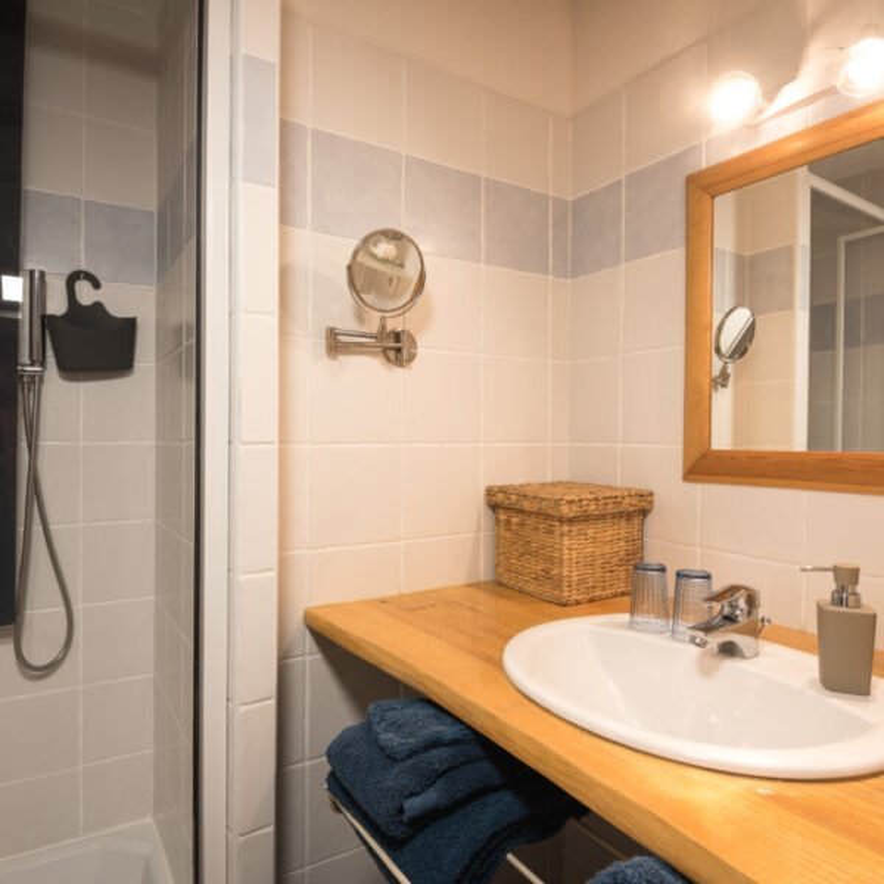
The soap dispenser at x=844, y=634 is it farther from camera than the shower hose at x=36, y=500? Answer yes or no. no
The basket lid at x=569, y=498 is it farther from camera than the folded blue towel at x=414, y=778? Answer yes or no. yes
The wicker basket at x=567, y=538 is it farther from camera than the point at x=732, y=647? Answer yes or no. yes
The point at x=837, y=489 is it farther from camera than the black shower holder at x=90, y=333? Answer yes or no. no
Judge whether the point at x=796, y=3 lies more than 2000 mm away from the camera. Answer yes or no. no
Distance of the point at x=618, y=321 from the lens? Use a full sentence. The range from the camera to the point at x=618, y=321 is 1.861 m.
